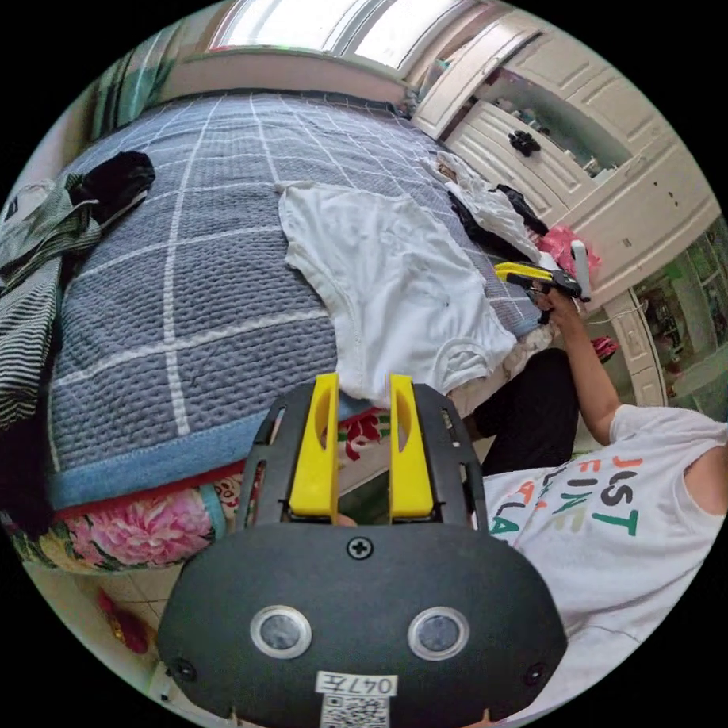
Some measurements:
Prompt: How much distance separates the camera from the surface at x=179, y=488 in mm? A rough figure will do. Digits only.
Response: 124

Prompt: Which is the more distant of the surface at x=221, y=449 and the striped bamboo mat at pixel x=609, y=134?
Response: Not visible.

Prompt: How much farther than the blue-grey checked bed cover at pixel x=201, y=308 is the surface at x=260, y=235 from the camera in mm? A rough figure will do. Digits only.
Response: 60

